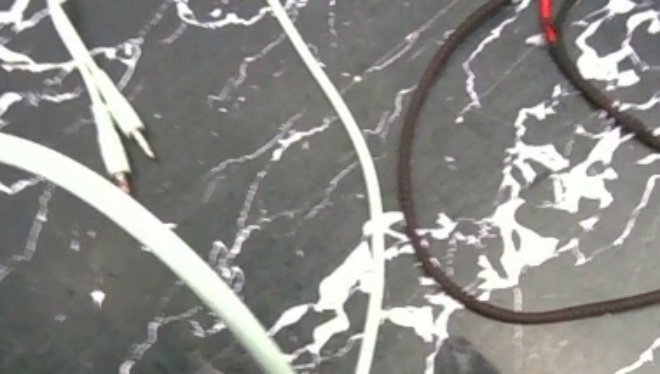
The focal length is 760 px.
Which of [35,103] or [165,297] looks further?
[35,103]

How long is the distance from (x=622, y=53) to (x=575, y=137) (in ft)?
0.138

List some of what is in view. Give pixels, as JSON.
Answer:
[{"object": "pale cable", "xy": [177, 257]}]

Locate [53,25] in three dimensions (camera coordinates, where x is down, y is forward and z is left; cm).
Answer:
(-7.4, 37.1, 12.8)

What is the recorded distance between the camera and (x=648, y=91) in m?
0.301

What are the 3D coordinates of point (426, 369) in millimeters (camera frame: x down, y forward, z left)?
(69, 280, -37)

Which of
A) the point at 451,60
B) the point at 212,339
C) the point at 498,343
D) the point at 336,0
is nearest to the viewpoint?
the point at 498,343

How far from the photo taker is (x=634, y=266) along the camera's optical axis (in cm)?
27.8

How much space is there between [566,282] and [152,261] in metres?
0.167

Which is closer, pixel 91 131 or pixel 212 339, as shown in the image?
pixel 212 339

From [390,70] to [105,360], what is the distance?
0.168m

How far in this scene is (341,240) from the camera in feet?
1.001

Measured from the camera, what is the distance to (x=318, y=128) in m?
0.325

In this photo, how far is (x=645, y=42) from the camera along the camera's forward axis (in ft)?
1.014

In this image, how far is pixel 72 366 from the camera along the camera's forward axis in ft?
1.015

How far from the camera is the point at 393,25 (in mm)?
335

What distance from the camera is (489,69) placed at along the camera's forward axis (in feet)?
1.046

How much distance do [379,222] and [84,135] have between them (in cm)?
13.9
